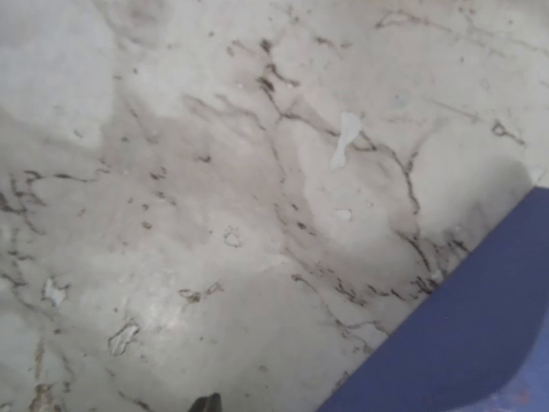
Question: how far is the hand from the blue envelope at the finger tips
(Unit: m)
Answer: Estimated at 0.084 meters.

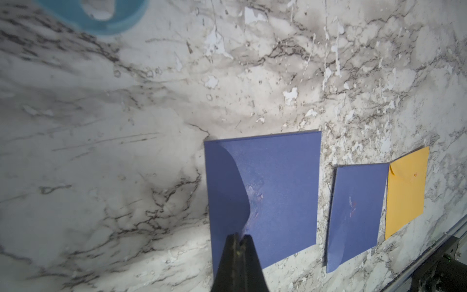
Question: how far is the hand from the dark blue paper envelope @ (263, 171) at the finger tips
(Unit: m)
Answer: Estimated at 0.054 meters.

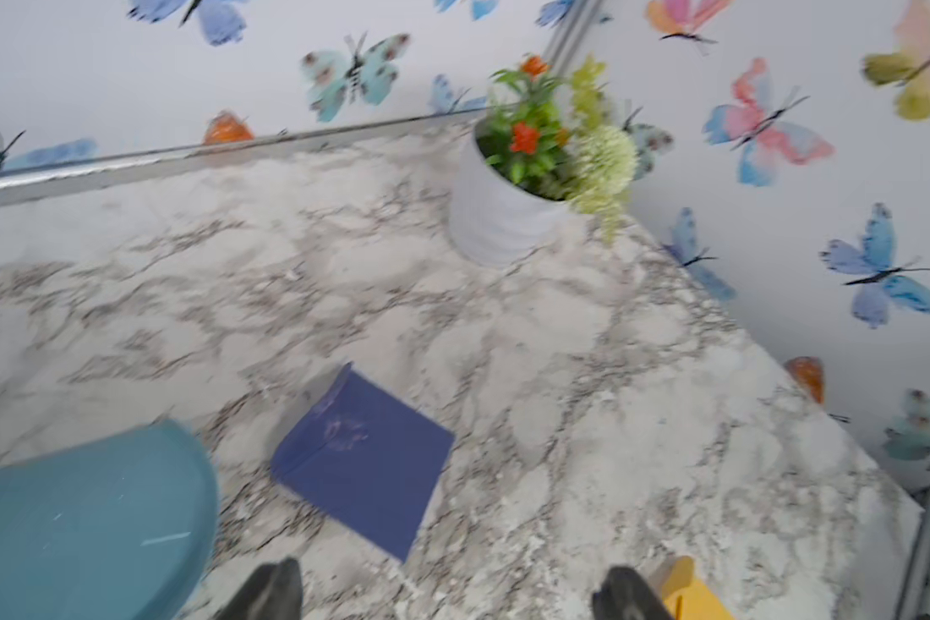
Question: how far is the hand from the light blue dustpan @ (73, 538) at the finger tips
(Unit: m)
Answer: Estimated at 0.337 meters.

